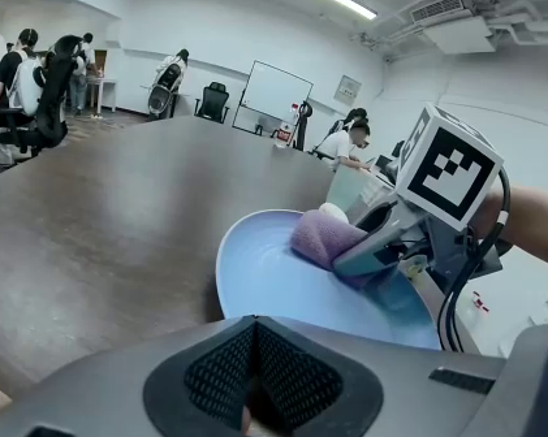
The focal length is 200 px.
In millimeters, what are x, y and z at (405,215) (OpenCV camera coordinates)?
(121, -3, 166)

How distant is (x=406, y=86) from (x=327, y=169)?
4.280 meters

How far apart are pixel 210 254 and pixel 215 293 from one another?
0.157 feet

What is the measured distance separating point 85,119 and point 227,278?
5.033m

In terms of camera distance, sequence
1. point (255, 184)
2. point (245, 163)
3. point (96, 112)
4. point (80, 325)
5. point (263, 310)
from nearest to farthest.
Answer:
point (80, 325), point (263, 310), point (255, 184), point (245, 163), point (96, 112)

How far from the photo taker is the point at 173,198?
251 millimetres

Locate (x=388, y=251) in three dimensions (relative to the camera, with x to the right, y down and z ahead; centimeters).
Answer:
(11.1, 3.1, 17.7)

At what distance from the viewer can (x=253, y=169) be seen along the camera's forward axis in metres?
0.486

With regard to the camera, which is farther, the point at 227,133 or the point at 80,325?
the point at 227,133

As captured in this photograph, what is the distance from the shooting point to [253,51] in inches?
137.41

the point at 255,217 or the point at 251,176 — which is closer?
the point at 255,217

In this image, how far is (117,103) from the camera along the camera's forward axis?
3.572 meters

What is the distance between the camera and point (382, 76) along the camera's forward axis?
3933 millimetres

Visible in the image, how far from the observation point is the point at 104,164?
252 mm

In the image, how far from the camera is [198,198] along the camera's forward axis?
277 mm

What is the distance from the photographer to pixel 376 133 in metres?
3.964

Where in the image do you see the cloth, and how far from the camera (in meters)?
(323,237), 0.225 meters

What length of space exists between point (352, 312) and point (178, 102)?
5.030 meters
